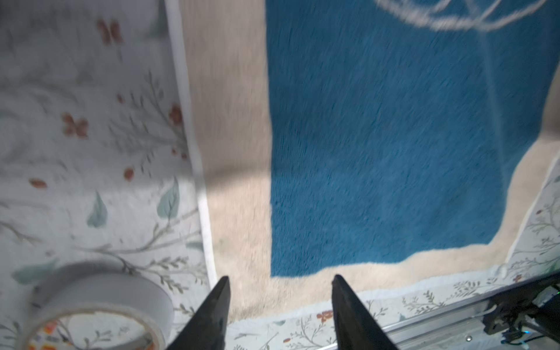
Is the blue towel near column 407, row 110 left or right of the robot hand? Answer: right
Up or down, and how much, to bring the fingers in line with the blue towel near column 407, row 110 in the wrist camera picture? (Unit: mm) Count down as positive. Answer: -64
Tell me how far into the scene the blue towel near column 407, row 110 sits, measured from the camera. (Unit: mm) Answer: 136
